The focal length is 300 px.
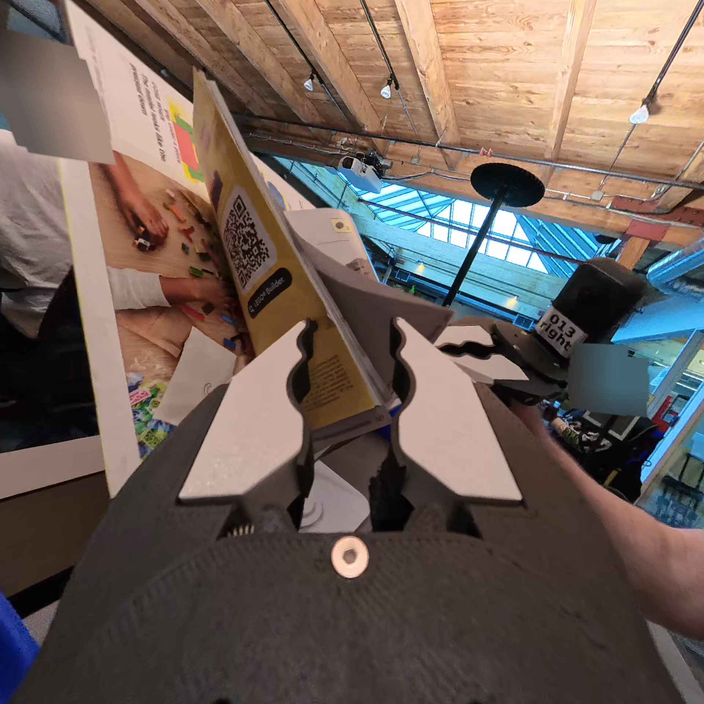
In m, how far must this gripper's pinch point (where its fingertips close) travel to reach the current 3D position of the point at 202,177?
0.177

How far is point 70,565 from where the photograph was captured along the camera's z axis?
0.238 m

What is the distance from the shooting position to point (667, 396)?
406.9 centimetres

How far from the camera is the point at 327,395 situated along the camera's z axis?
0.541 ft

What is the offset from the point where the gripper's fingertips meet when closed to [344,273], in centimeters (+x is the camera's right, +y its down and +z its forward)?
(-0.4, -2.9, 1.8)

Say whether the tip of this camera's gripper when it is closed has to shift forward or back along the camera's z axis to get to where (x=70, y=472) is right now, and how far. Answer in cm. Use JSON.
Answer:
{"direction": "forward", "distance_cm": 15.7}

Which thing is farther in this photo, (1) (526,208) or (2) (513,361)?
(1) (526,208)

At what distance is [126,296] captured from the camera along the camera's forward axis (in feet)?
0.481

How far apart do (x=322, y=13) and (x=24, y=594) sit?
465.1cm

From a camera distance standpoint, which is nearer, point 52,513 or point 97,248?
point 97,248

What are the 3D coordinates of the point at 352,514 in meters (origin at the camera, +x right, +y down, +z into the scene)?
(0.001, 0.231, 0.419)

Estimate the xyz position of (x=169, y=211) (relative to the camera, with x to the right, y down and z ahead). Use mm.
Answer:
(-114, -88, 185)

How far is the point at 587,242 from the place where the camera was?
4658 millimetres

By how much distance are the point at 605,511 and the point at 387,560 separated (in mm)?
354

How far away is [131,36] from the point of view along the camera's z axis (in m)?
4.646

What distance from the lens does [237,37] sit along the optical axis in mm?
3630

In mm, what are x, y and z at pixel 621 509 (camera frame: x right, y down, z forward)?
(264, 154, 290)

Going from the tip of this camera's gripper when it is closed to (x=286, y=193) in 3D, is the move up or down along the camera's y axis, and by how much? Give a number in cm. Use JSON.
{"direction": "up", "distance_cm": 17.4}

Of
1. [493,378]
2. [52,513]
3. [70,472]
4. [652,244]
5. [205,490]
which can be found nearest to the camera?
[205,490]

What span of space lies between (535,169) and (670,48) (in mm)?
1761

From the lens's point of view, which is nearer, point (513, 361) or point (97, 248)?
point (97, 248)

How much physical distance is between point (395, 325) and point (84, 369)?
1193 millimetres

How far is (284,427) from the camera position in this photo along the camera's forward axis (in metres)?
0.078

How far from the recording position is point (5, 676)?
124 millimetres

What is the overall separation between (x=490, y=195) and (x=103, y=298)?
2122mm

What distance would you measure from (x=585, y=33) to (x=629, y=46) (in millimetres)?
382

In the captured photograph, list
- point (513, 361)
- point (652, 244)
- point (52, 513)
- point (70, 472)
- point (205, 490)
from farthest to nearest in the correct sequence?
point (652, 244) > point (70, 472) > point (52, 513) > point (513, 361) > point (205, 490)
